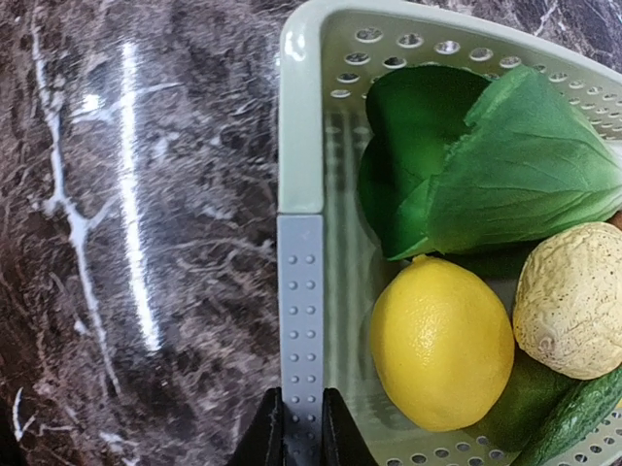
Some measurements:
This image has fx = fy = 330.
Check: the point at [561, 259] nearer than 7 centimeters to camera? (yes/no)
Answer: no
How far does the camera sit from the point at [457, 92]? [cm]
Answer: Maybe 10.7 centimeters.
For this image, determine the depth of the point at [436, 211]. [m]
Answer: It's 0.107 meters away.
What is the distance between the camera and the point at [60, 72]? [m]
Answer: It's roughly 0.156 meters from the lens.
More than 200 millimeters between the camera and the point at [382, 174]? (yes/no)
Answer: no
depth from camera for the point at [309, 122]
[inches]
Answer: The point at [309, 122] sits about 3.1 inches away.
